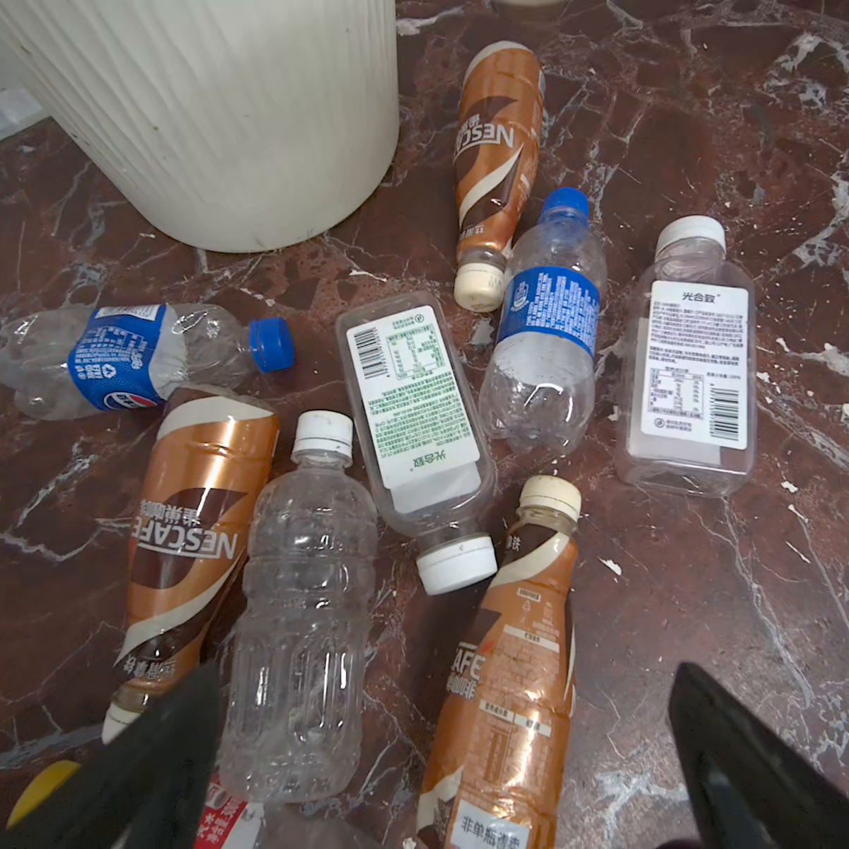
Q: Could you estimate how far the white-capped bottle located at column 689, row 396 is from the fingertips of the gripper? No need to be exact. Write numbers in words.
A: Twenty-two centimetres.
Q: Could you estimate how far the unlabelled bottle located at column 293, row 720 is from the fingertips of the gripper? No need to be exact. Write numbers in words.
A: Fourteen centimetres.
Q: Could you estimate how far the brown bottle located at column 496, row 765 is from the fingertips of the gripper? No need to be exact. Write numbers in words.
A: Twelve centimetres.
